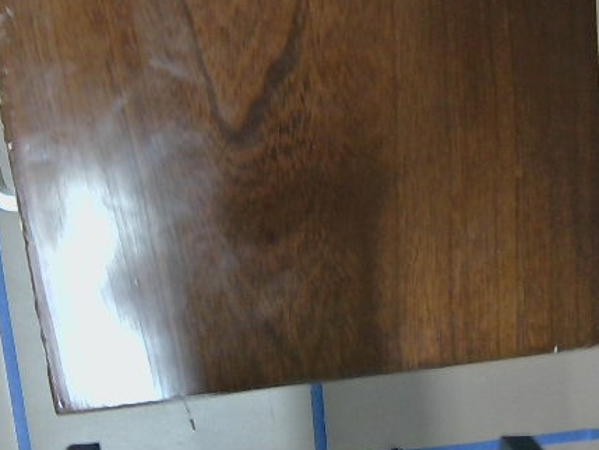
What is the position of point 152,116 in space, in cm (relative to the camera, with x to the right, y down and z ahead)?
(-6.3, -4.7, 27.5)

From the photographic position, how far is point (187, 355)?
291 millimetres

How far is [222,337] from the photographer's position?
292 mm

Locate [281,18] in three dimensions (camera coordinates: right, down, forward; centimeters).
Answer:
(-0.8, -8.7, 27.4)

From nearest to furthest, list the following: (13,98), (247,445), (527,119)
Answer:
(13,98)
(527,119)
(247,445)

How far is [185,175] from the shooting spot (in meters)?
0.28

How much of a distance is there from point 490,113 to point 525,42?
33 mm

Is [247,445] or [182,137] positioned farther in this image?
[247,445]

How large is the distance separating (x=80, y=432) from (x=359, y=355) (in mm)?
318

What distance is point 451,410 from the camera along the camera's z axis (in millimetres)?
543

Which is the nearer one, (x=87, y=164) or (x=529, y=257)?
(x=87, y=164)

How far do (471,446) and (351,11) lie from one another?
1.331 feet

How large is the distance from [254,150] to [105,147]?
0.213 feet

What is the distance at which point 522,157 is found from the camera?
292mm

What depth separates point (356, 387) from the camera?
532 millimetres

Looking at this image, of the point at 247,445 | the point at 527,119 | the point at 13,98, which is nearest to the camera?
the point at 13,98

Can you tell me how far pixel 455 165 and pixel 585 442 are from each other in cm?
38.2

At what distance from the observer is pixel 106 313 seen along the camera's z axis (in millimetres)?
285

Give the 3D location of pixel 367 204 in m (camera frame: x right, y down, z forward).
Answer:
(0.030, -0.009, 0.289)

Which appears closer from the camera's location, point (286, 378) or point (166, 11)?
point (166, 11)

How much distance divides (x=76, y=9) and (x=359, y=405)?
0.39m

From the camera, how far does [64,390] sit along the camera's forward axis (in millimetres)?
287

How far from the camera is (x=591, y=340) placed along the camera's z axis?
1.014 ft
